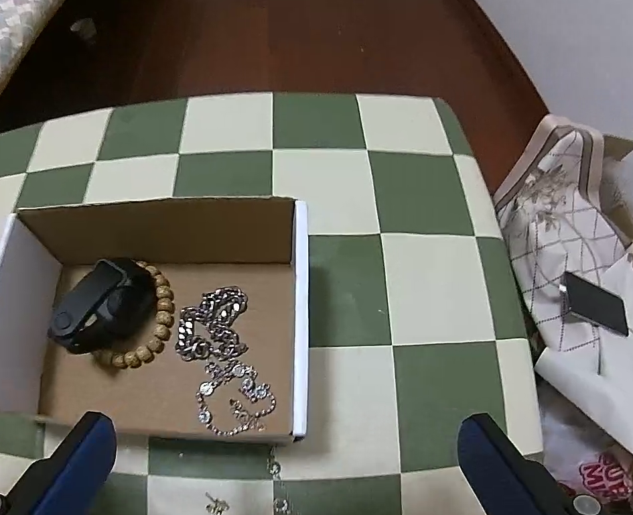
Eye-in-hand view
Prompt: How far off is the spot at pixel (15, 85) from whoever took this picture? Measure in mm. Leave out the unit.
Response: 1023

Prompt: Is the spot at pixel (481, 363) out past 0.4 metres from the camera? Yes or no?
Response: No.

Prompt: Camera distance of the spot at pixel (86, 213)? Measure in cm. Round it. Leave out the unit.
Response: 21

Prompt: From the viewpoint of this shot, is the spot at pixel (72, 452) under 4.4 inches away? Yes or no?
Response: Yes.

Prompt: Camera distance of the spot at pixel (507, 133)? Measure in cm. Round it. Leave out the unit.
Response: 102

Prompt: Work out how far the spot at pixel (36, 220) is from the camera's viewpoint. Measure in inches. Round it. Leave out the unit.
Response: 8

